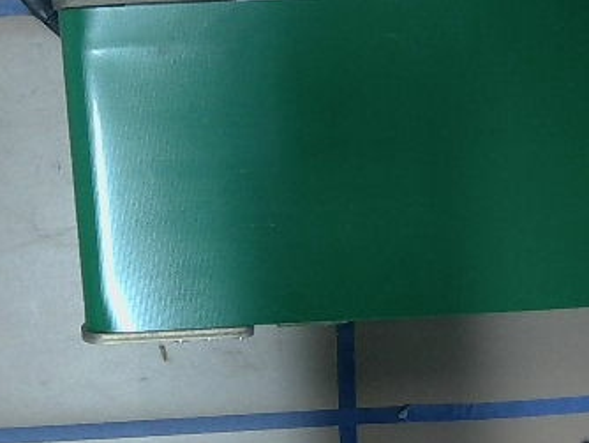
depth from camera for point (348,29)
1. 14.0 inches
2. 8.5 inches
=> 1.
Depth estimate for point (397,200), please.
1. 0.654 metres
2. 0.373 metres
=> 2.
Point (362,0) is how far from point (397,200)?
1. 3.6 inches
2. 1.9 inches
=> 1.
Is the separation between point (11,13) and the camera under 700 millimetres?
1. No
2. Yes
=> 2.
